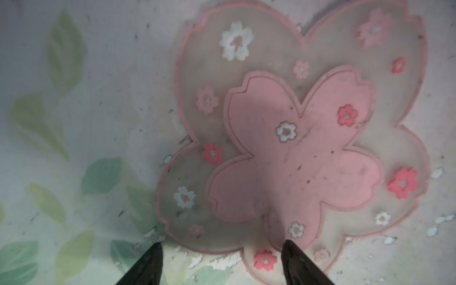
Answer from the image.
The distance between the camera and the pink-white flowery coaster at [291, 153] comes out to 8.8 centimetres.
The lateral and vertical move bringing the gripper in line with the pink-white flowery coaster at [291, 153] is 3.9 centimetres right and 4.9 centimetres up.
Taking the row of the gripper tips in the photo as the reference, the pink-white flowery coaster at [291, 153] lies above it.
